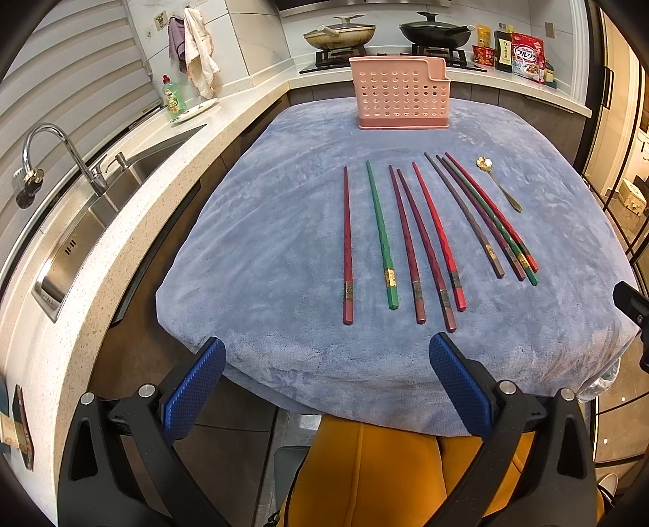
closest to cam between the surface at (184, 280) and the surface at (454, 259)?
the surface at (454, 259)
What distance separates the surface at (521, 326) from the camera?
approximately 170 millimetres
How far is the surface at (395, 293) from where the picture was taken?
approximately 213 millimetres
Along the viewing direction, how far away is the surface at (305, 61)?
approximately 1078 millimetres
